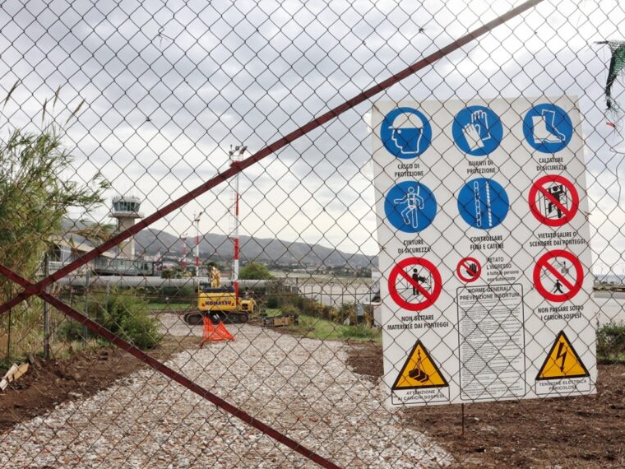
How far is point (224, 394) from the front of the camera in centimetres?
793

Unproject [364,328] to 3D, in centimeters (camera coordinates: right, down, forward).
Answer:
(72, 130, 890)

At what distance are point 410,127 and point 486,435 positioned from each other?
13.4ft

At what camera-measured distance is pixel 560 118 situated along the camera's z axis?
2.62 metres

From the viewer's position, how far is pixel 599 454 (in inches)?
203

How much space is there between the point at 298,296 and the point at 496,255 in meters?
1.25

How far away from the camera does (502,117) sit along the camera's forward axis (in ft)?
8.55

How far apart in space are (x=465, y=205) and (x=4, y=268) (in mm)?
1828

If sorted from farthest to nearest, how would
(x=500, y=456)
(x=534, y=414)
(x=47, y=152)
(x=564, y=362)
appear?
(x=47, y=152), (x=534, y=414), (x=500, y=456), (x=564, y=362)

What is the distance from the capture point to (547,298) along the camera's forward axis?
2.62 m

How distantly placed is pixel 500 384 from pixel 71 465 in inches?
149

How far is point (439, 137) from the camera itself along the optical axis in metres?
2.61

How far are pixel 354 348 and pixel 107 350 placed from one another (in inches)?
176

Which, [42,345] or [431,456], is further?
[42,345]

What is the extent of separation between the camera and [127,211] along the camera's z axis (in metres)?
4.67

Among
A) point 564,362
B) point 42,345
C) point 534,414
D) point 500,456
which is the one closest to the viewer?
point 564,362

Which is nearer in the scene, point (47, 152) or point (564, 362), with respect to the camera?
point (564, 362)

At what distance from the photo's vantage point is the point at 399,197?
261 centimetres

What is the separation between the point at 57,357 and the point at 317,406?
4507mm

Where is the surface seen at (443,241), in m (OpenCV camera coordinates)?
(0.53, 0.03, 2.61)

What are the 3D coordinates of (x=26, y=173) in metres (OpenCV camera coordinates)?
(-3.36, -0.72, 7.81)

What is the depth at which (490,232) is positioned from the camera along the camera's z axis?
2602 mm

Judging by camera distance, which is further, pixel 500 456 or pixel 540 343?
pixel 500 456
